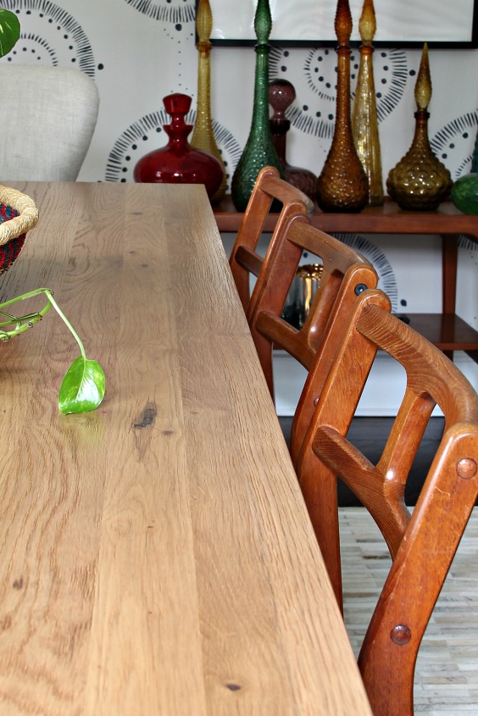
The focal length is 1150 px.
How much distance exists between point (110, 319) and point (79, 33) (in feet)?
7.00

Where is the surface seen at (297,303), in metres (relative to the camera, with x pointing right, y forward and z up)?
(0.15, 2.95, 0.14)

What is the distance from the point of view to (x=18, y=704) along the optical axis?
522 mm

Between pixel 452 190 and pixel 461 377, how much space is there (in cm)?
231

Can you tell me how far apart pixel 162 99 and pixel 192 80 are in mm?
100

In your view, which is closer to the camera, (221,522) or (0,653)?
(0,653)

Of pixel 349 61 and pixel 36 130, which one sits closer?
pixel 36 130

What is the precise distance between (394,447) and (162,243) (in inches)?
31.8

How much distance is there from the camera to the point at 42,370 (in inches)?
40.5

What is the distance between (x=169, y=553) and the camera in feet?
2.21

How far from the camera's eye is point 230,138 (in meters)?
3.27

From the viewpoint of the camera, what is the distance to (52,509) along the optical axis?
73 centimetres

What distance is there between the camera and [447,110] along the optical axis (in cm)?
326

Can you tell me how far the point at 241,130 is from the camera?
3265 mm

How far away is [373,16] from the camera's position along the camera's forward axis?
2.96m

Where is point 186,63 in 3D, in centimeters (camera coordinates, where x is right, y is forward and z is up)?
(-15, 318, 82)

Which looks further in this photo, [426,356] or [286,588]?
[426,356]

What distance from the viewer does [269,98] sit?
9.92 feet

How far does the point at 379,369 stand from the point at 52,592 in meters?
2.79

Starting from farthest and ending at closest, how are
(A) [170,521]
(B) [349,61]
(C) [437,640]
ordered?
(B) [349,61] → (C) [437,640] → (A) [170,521]

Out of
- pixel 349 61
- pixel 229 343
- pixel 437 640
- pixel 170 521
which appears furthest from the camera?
pixel 349 61

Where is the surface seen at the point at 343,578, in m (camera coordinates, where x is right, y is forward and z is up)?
(0.21, 2.30, -0.44)

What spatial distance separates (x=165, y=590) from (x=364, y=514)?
2074 millimetres
